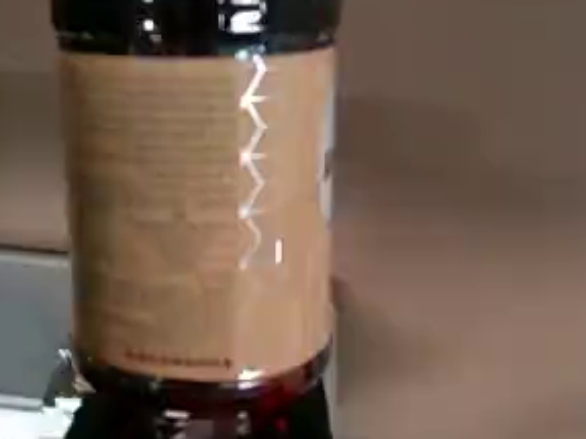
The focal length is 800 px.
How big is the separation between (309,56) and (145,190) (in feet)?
0.098

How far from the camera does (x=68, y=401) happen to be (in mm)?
388

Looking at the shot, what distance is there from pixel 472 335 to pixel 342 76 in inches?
7.84

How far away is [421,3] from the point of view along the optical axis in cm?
36.9

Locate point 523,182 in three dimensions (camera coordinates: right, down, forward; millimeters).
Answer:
(123, -21, 431)

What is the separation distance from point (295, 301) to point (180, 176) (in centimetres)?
2.7

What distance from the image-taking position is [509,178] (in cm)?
42.9

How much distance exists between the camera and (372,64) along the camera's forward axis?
15.36 inches

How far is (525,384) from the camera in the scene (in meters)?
0.529

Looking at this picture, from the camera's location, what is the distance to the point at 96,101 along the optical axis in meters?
0.108

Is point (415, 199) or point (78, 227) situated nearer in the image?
point (78, 227)

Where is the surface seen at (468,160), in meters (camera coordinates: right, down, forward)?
(0.093, -0.032, 0.424)

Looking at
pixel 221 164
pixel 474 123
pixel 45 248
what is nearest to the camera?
pixel 221 164

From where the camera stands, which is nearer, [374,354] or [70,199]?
[70,199]

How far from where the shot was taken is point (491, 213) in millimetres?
444

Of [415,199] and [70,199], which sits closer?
[70,199]

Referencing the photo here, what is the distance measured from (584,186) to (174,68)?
370mm

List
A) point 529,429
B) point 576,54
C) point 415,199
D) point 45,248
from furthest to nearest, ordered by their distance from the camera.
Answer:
1. point 529,429
2. point 45,248
3. point 415,199
4. point 576,54

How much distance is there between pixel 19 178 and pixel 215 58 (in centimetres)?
36.7

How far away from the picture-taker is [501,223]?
1.473 ft

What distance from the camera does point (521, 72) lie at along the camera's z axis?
0.390 meters

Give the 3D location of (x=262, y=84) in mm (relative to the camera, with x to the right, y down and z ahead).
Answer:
(-4, -19, 107)
